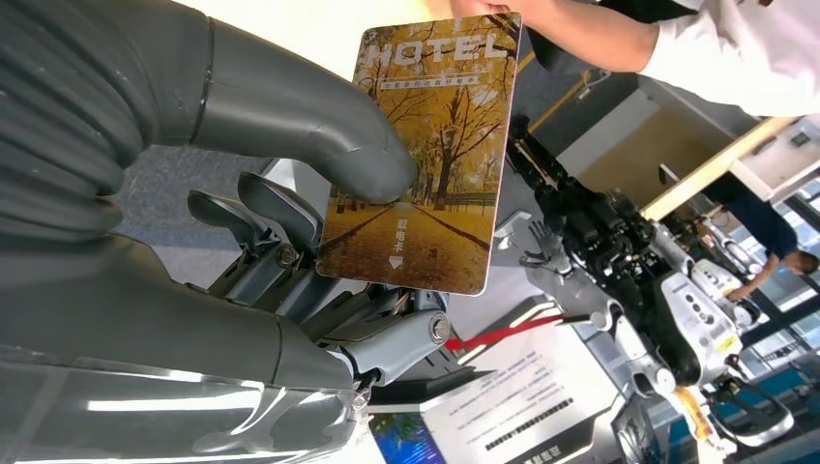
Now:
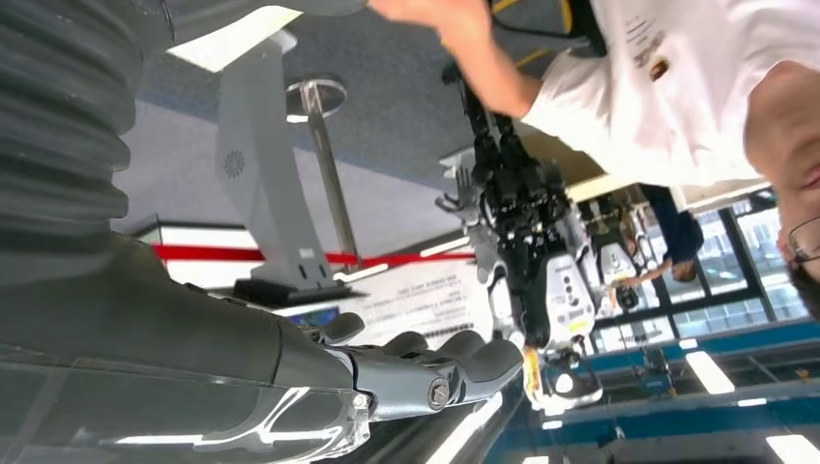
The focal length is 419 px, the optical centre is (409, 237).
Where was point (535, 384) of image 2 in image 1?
[705, 427]
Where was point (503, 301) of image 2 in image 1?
[631, 340]
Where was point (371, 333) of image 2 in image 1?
[467, 440]
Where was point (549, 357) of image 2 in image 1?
[708, 390]
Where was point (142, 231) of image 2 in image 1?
hidden
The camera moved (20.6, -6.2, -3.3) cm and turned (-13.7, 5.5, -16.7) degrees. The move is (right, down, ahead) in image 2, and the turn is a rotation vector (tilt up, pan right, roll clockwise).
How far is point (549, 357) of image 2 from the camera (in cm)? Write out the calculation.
In image 1: (708, 390)
Lens distortion: small
Corrected for the turn = (708, 390) rotated by (13.7, -5.5, 16.7) degrees = (598, 343)
Parallax in x = 598 - 549 = 49 px
Pixels from centre = 598 - 409 = 189 px
Depth = (focal length * move right - pixels from centre * move ahead) / parallax = (419 * 20.6 - 189 * (-3.3)) / 49 = (8631.4 - (-623.7)) / 49 = 9255.1 / 49 = 188.9 cm
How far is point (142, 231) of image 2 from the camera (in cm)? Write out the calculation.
In image 1: hidden, so can't triangulate
Depth by eye: about 311.9 cm
